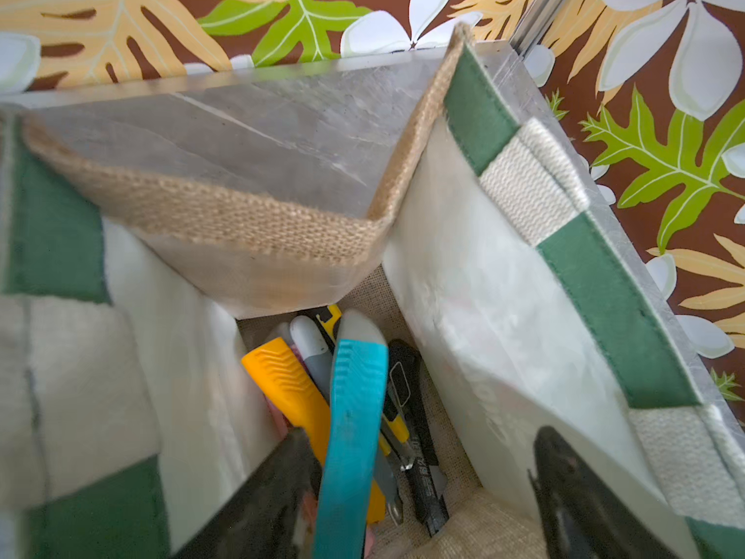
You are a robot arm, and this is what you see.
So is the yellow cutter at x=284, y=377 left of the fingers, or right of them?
left

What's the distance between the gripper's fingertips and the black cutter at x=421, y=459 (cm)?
21.6 centimetres

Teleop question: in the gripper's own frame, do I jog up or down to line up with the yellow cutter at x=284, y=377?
down

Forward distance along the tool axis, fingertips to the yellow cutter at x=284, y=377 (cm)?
11.1 centimetres

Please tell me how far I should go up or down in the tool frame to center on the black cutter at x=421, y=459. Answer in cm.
18.1 centimetres down

